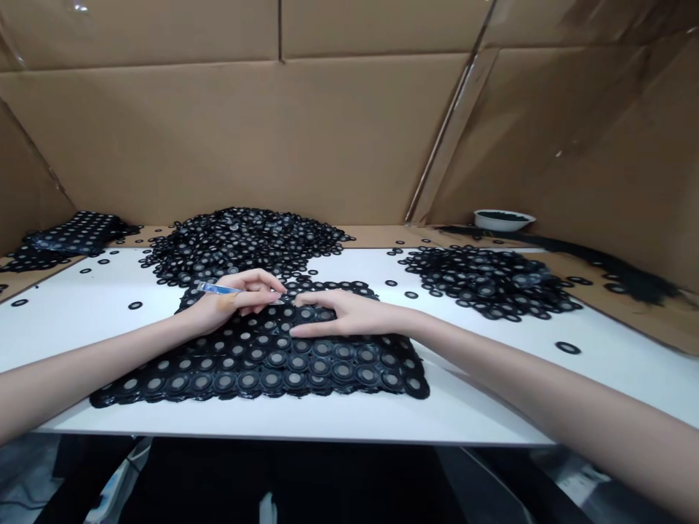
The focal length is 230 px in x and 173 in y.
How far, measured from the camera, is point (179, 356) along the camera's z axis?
8.04 inches

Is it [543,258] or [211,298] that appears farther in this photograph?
[543,258]

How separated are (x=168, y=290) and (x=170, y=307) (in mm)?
52

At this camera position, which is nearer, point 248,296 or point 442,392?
point 248,296

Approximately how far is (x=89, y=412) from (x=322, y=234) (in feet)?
1.658

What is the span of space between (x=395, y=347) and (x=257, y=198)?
21.88 inches

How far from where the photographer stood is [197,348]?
0.714 ft

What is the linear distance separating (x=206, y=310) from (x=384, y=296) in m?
0.268

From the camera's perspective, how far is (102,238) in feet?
1.262

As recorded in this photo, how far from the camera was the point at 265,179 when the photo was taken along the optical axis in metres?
0.572

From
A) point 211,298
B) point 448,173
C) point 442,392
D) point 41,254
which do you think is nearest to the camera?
point 211,298

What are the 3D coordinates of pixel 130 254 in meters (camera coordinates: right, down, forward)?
(-0.476, -0.023, 0.386)

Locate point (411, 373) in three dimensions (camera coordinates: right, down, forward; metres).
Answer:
(0.056, 0.145, 0.255)

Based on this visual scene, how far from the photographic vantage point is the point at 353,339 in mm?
263

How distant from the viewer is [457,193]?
70.1 centimetres

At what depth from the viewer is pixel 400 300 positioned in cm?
38.7

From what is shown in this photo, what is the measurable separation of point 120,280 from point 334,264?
40.1cm

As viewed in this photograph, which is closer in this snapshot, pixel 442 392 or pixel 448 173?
pixel 442 392

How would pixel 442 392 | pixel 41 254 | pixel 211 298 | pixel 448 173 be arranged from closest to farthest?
pixel 211 298 < pixel 442 392 < pixel 41 254 < pixel 448 173

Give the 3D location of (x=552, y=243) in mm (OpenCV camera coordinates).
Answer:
(424, -57, 666)

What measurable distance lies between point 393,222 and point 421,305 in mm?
397

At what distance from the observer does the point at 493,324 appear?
1.201ft

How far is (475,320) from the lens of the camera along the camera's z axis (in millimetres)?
368
